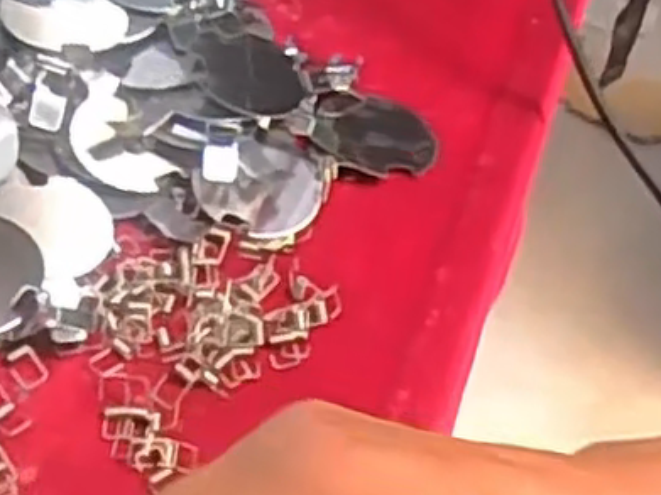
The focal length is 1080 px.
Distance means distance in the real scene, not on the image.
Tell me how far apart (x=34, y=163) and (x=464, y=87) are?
0.211 meters

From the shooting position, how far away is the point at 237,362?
0.406 meters

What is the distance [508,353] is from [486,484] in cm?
107.5

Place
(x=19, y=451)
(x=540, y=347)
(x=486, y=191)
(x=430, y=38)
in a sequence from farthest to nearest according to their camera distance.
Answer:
(x=540, y=347) > (x=430, y=38) > (x=486, y=191) > (x=19, y=451)

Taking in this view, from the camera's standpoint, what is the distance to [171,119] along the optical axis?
1.502 feet

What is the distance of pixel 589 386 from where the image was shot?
126.6 centimetres

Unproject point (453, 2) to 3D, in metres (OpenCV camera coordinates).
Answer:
(0.064, -0.129, 0.580)

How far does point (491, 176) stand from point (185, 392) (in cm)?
17.8

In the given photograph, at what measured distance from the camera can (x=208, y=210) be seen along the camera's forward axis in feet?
1.488

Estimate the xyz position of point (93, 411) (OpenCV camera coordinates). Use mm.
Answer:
(-86, 60, 389)

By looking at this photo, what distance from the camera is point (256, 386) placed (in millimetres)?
401

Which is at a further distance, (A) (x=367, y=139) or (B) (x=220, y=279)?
(A) (x=367, y=139)

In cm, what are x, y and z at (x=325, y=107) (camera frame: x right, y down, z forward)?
(-0.3, -6.4, 50.1)

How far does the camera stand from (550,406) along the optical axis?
48.22 inches

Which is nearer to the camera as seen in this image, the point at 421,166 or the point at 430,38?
the point at 421,166

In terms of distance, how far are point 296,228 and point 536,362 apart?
870mm

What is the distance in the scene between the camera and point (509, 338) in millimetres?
1299

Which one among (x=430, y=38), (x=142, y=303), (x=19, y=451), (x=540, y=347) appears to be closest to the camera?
(x=19, y=451)

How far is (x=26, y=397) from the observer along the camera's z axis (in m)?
0.390

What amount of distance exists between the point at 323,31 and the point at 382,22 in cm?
3.2

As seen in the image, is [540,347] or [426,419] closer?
[426,419]

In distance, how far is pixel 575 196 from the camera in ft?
5.436

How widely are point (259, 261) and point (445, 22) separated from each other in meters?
0.198
